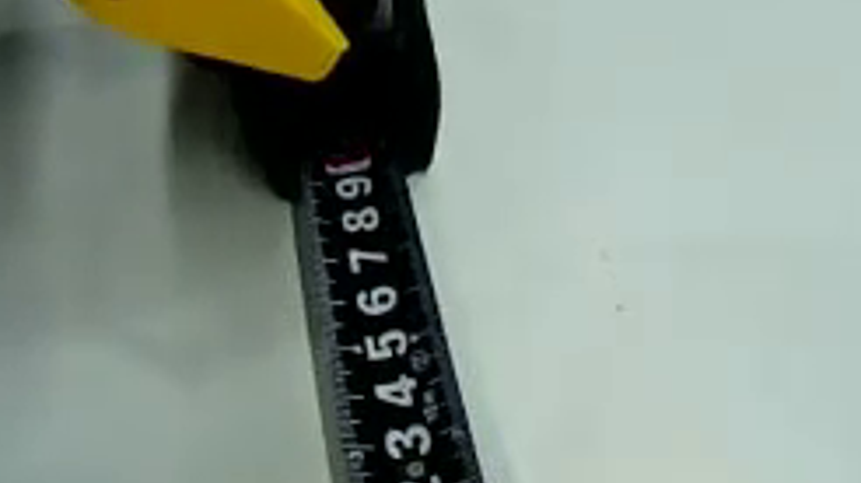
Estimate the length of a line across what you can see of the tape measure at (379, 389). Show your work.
Actual span ≈ 2.4 cm
Edges: (322, 405), (454, 370)
Apparent span = √((454 − 322)² + (405 − 370)²) = 137 px
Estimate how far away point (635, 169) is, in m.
0.174
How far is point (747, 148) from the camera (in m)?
0.175
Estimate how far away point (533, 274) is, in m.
0.159
